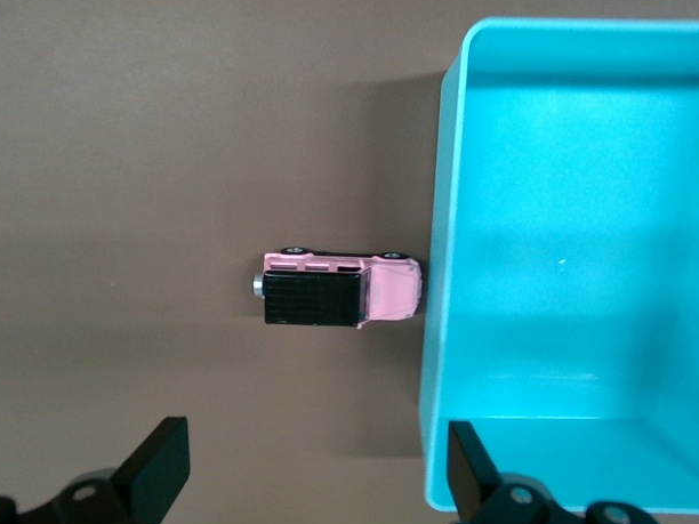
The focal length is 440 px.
Relative to the camera, pixel (406, 117) sits at a depth of 34.0 centimeters.
The z-distance from the camera to pixel (541, 32) is 26.1 centimeters.
Relative to pixel (128, 510), pixel (676, 114) is further back by 23.0 centimeters.
